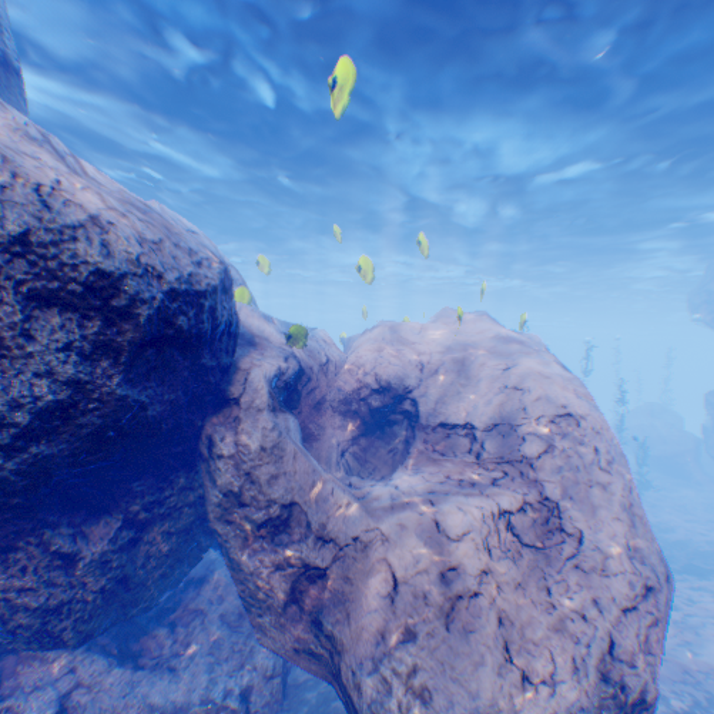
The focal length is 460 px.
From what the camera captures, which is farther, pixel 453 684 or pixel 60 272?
pixel 453 684

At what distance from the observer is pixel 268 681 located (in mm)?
6402

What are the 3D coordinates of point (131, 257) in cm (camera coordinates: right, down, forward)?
(-200, -87, 400)

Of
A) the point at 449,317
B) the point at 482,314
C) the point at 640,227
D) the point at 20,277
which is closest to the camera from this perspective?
the point at 20,277

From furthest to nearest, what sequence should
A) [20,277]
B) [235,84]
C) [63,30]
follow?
[235,84] > [63,30] > [20,277]

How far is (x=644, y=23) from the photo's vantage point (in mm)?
9927

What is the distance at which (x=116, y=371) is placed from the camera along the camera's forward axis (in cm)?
414

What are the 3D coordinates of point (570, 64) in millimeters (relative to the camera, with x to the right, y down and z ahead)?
(4794, -6555, 11213)

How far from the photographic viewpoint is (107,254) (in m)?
3.88

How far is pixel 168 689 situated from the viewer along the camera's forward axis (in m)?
5.94

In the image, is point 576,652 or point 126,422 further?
point 576,652

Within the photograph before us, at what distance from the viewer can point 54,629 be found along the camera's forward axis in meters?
4.87

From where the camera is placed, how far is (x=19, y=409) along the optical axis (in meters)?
3.70

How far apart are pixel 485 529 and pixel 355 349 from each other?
3.85 metres

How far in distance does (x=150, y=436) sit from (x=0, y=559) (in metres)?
1.95

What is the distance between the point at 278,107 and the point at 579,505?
1259 cm

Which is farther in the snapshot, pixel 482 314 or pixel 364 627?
pixel 482 314

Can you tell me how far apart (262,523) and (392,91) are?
37.3 feet

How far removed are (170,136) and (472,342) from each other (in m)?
12.7

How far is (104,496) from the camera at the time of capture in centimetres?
528

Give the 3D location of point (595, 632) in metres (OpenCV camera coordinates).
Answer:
(2.62, 3.05, 4.97)

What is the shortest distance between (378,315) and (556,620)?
6592 cm

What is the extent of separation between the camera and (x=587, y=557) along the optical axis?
5.50m
